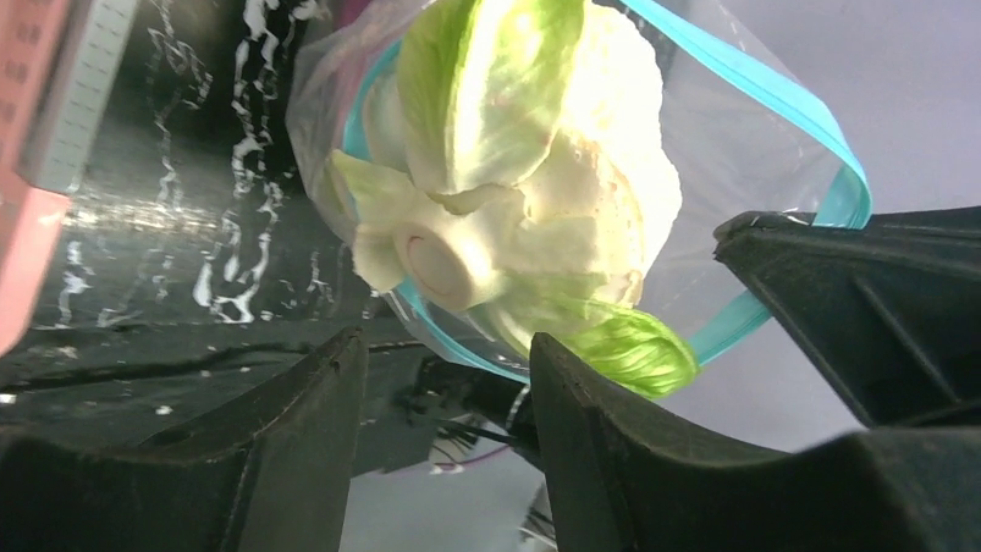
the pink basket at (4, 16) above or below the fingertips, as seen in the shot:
above
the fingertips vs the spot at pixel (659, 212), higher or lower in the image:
lower
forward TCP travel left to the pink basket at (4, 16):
12.7 centimeters
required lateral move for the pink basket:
left
